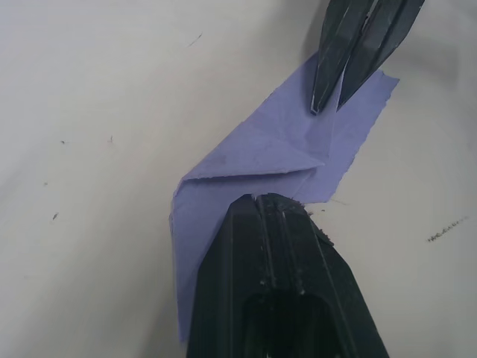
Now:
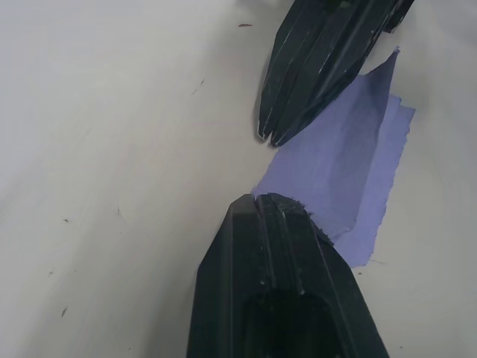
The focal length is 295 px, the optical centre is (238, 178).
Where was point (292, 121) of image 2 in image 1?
moved
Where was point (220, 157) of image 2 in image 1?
[211, 111]
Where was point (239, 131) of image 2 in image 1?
[231, 89]
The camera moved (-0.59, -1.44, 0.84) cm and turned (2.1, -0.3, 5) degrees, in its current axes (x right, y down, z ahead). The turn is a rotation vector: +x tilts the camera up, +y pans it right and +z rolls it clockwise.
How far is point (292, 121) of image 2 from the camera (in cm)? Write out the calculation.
Same point in image 1: it moved, so can't triangulate
Estimated depth ~ 10.4 cm
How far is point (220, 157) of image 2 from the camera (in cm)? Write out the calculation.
Same point in image 1: (211, 111)
Lens distortion: small
Without the rotation = (211, 111) rotated by (-2.1, 0.3, -5) degrees = (208, 125)
Shift in y = 125 - 157 = -32 px
Pixels from centre = 125 - 178 = -53 px
Depth = (focal length * move down - pixels from centre * move ahead) / shift = (295 * (-1.44) - (-53) * 0.84) / (-32) = (-424.8 - (-44.52)) / (-32) = -380.28 / (-32) = 11.9 cm
